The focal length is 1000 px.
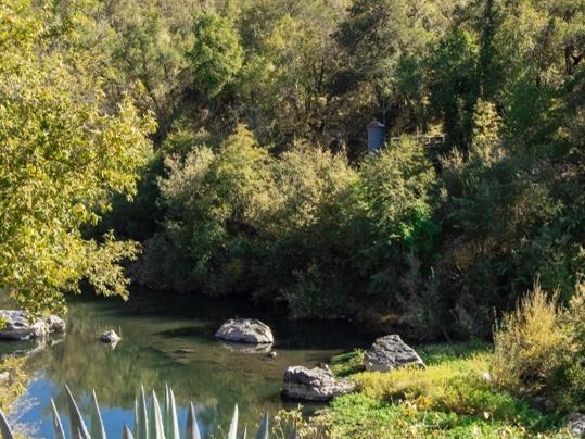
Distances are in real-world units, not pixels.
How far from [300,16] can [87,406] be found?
23.6 m

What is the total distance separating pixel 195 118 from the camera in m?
39.5

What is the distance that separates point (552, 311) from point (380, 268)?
8.59 meters

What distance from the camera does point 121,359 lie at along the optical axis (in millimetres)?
24227

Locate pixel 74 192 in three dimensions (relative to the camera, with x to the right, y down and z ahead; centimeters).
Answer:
(-194, -24, 895)

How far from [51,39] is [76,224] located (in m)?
2.80

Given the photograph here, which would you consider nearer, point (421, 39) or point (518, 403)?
point (518, 403)

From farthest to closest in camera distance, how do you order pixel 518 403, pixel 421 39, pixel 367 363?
pixel 421 39 → pixel 367 363 → pixel 518 403

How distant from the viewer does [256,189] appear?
102 feet

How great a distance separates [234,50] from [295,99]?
2948 mm

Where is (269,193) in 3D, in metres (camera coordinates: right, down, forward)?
(-0.70, -0.79, 31.08)

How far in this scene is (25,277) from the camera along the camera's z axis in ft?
27.8

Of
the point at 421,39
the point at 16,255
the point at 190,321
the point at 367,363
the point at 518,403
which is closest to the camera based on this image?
the point at 16,255

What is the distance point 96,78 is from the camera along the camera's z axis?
11704 mm

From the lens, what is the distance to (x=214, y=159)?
3273 centimetres

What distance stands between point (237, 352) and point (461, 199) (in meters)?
7.02

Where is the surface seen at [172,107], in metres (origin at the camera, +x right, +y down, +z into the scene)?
(-4.75, -4.45, 39.77)

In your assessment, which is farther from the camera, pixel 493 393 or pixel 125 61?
pixel 125 61

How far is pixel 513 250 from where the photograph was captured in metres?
24.8

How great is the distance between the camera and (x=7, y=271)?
827 centimetres

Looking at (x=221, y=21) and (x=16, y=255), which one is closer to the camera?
(x=16, y=255)

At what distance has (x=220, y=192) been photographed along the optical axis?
3186 centimetres

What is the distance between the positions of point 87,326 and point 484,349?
446 inches
